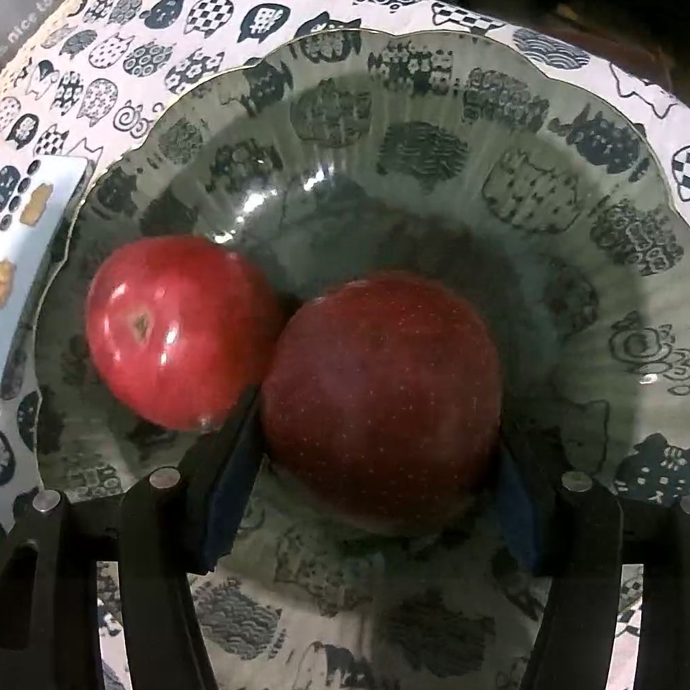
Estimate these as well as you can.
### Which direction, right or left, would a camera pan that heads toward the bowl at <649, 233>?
right

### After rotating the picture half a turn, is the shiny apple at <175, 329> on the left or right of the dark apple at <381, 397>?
right

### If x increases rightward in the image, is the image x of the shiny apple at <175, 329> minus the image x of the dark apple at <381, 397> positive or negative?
negative

